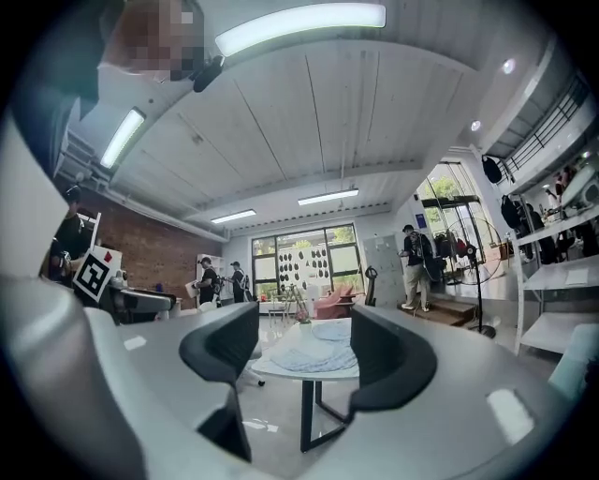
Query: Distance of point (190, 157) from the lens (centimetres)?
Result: 168.5
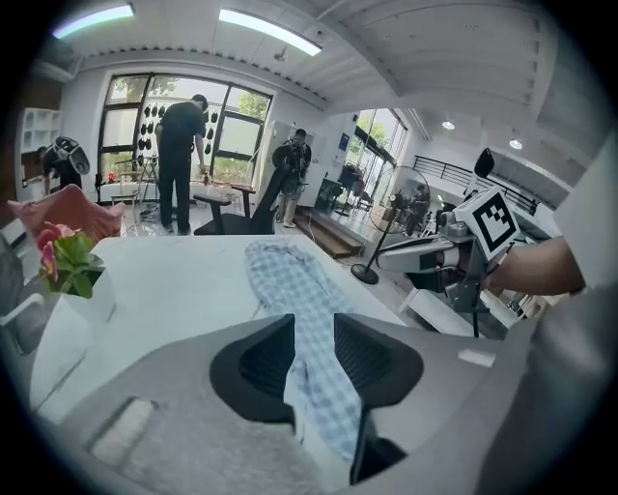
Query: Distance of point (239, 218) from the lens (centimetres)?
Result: 128.5
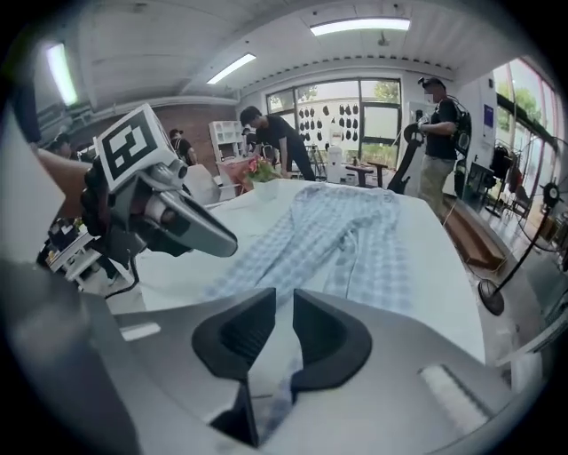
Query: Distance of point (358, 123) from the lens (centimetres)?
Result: 251.3
